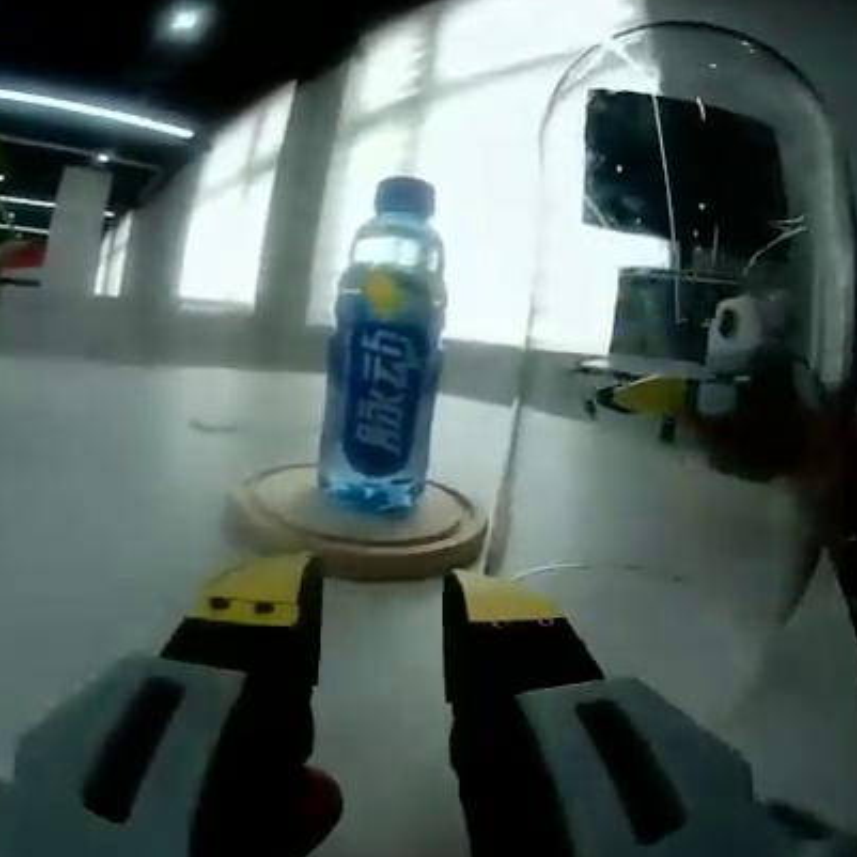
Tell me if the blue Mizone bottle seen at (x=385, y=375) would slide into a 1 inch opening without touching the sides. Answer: no
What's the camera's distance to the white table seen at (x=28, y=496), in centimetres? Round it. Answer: 22 centimetres
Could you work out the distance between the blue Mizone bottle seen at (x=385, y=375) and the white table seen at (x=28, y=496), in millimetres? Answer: 256 millimetres
